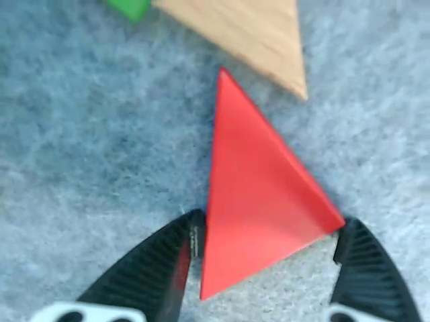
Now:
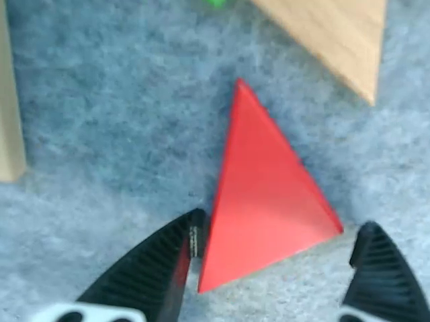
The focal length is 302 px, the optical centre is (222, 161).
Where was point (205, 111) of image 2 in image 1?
[152, 123]
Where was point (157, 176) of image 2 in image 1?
[116, 193]
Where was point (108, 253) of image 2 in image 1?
[85, 275]
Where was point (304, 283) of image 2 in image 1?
[285, 289]
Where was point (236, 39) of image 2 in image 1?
[167, 51]
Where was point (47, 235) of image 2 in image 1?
[25, 261]
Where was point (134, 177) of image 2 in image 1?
[95, 196]
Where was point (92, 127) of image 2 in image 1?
[48, 151]
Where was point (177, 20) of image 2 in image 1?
[108, 40]
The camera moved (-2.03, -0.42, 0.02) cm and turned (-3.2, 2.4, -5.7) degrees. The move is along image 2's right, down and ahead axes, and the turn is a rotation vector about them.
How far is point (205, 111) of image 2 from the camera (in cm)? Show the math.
Same point in image 1: (152, 123)
Lens distortion: small
Corrected for the turn = (152, 123) rotated by (3.2, -2.4, 5.7) degrees = (143, 98)
Disparity in x = 143 − 205 = -62 px
Pixels from centre = 143 − 222 = -79 px
Depth = (focal length × move right − pixels from centre × move ahead) / disparity = (302 × (-2.03) − (-79) × 0.02) / (-62) = (-613.06 − (-1.58)) / (-62) = -611.48 / (-62) = 9.9 cm
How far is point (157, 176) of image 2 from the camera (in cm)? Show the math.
Same point in image 1: (116, 193)
Lens distortion: small
Corrected for the turn = (116, 193) rotated by (3.2, -2.4, 5.7) degrees = (100, 165)
Disparity in x = 100 − 157 = -57 px
Pixels from centre = 100 − 222 = -122 px
Depth = (focal length × move right − pixels from centre × move ahead) / disparity = (302 × (-2.03) − (-122) × 0.02) / (-57) = (-613.06 − (-2.44)) / (-57) = -610.62 / (-57) = 10.7 cm
